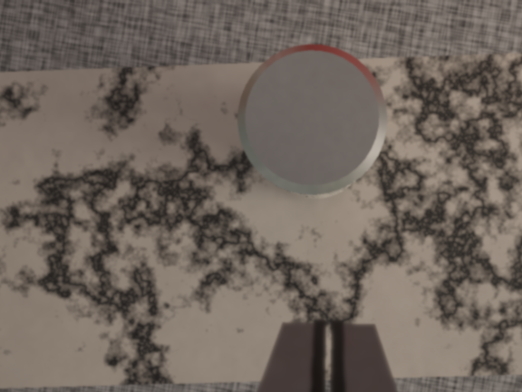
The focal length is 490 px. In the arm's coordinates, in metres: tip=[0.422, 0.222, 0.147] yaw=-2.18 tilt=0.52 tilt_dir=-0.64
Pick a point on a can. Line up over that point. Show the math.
Can: pixel (312, 120)
Spot straight below the gripper: (325, 247)
Gap right in the picture ~ -0.006 m
Gap up in the picture ~ 0.065 m
Picture right, in the arm's axes = (cos(yaw), sin(yaw)) = (cos(-2.18), sin(-2.18)) = (-0.572, -0.820)
Picture up, in the arm's axes = (-sin(yaw), cos(yaw)) = (0.820, -0.572)
Move = gap right * picture right + gap up * picture up = -0.006 * (-0.572, -0.820) + 0.065 * (0.820, -0.572) = (0.057, -0.032) m
New position = tip + move = (0.422, 0.222) + (0.057, -0.032) = (0.479, 0.190) m
Length of the move = sqrt(0.057**2 + (-0.032)**2) = 0.065 m
Lined up before the move (within 0.02 m)? 0.065 >= 0.02, so no
